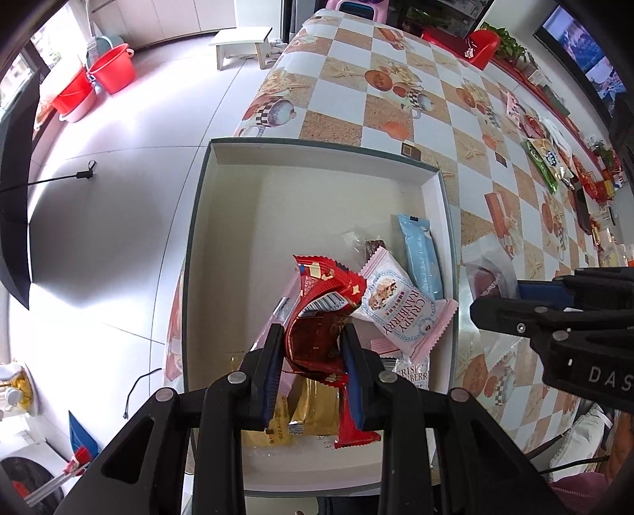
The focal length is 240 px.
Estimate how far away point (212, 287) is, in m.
0.175
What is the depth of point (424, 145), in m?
0.230
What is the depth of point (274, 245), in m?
0.187
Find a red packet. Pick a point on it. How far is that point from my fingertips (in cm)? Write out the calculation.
Where the fingertips would meet: pixel (311, 333), depth ≈ 13.1 cm
Red packet: pixel (331, 292), depth ≈ 9.8 cm
Ahead = object depth - fingertip depth = 9.8 - 13.1 = -3.3 cm
Right of the fingertips ≈ 0.8 cm
Down from the fingertips ≈ -2.6 cm
Distance = √(ahead² + right² + down²) = √((-3.3)² + 0.8² + (-2.6)²) = 4.3 cm
